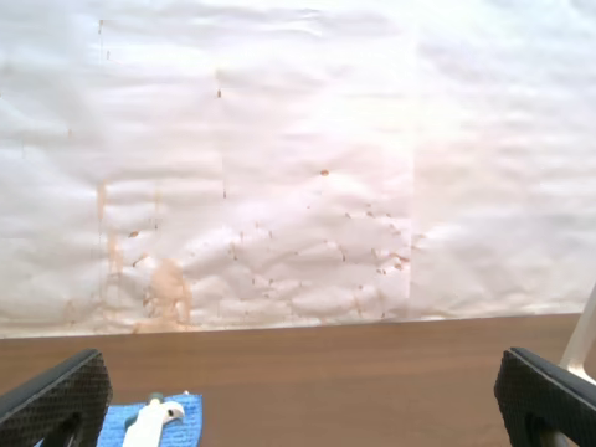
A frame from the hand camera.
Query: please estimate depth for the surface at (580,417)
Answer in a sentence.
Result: Measured from the camera, the surface at (580,417) is 6.6 cm away.
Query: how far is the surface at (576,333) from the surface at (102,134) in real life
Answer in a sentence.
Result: The 3D distance between the surface at (102,134) and the surface at (576,333) comes to 68.4 cm.
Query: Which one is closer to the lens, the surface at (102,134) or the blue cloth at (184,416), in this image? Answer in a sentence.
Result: Of the two, the surface at (102,134) and the blue cloth at (184,416), the one nearest the camera is the blue cloth at (184,416).
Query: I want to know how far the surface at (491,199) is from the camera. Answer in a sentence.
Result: The z-distance from the camera to the surface at (491,199) is 66.8 cm.
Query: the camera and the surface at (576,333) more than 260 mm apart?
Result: yes
